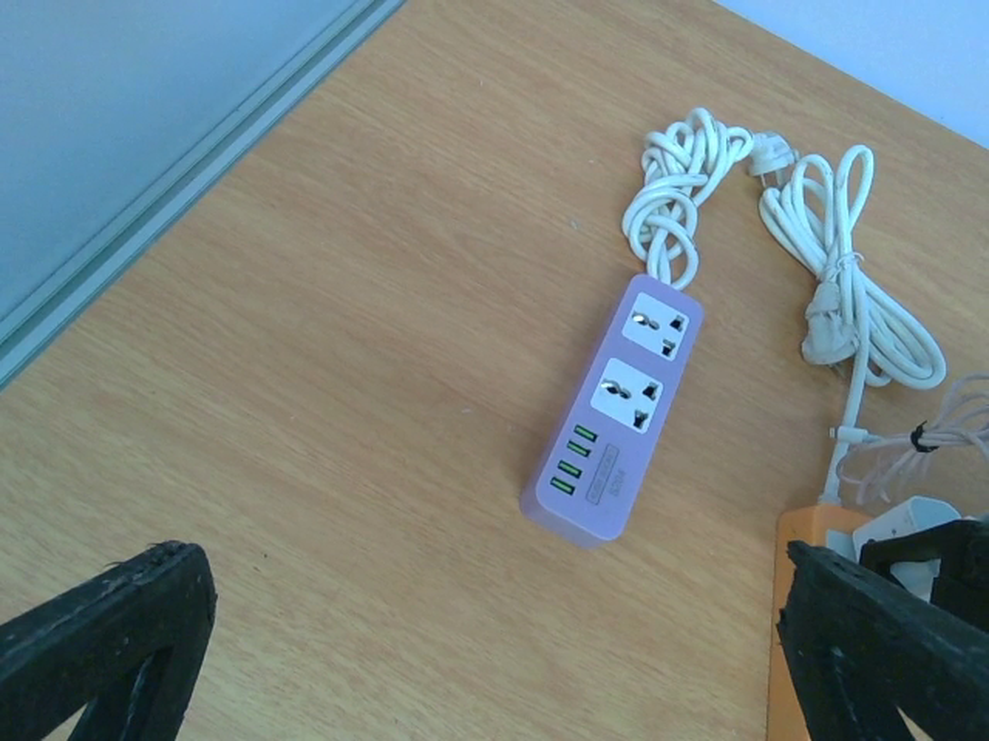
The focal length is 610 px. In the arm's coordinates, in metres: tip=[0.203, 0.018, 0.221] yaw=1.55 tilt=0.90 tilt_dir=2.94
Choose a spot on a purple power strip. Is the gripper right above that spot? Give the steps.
Purple power strip: pixel (581, 493)
Spot straight below the gripper: (397, 620)
Offset right in the picture: about 0.085 m
Offset up in the picture: about 0.059 m
Picture right, in the arm's axes = (cos(yaw), sin(yaw)) = (cos(1.55), sin(1.55)) = (0.021, 1.000)
Picture up, in the arm's axes = (-sin(yaw), cos(yaw)) = (-1.000, 0.021)
Move = offset right * picture right + offset up * picture up = 0.085 * (0.021, 1.000) + 0.059 * (-1.000, 0.021) = (-0.057, 0.086) m
New position = tip + move = (0.203, 0.018) + (-0.057, 0.086) = (0.146, 0.104) m
Length of the move = sqrt((-0.057)^2 + 0.086^2) = 0.103 m
Lined up (within 0.02 m)? 0.103 >= 0.02, so no
